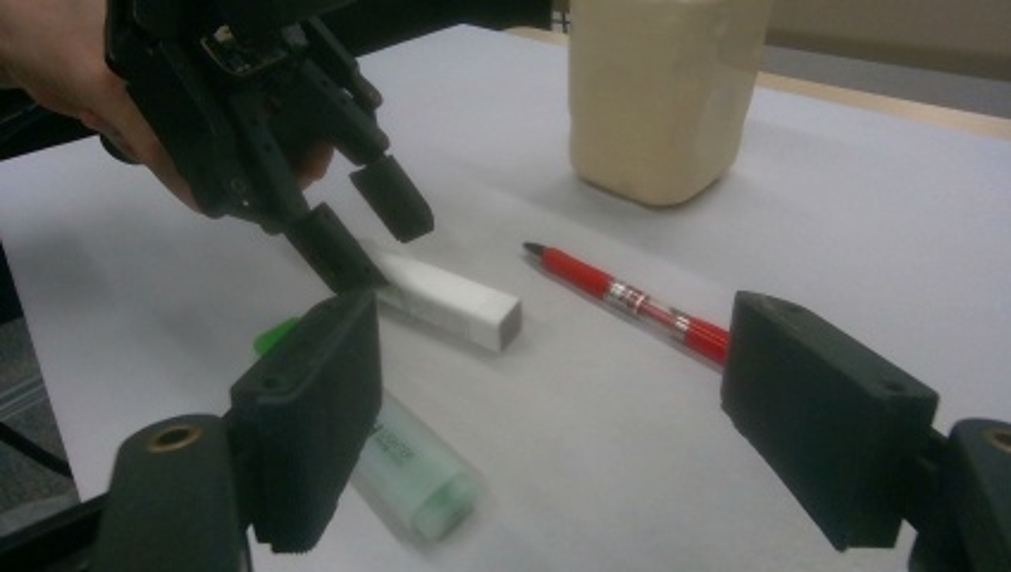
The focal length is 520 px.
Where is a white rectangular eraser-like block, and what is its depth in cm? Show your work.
Position in the image: (468, 308)
Opposite edges: (427, 323), (447, 272)
Size in the image = sqrt((447 - 427)**2 + (323 - 272)**2) = 55 px
Actual size ~ 2.5 cm
Depth = focal length * actual size / size in the image = 520 * 2.5 / 55 = 23.6 cm
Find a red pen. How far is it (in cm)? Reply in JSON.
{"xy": [692, 332], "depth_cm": 21.3}
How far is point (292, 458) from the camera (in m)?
0.066
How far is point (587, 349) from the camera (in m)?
0.223
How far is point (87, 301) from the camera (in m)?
0.270
